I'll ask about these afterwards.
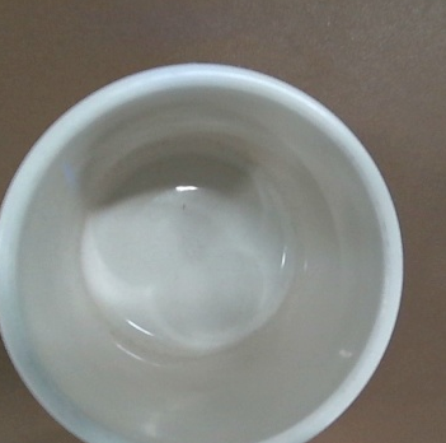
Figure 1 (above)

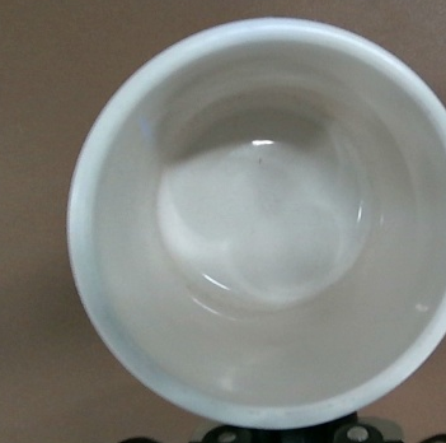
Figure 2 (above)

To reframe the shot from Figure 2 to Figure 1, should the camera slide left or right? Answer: right
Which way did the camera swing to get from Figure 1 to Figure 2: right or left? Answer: left
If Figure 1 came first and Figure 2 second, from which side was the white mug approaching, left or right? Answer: left
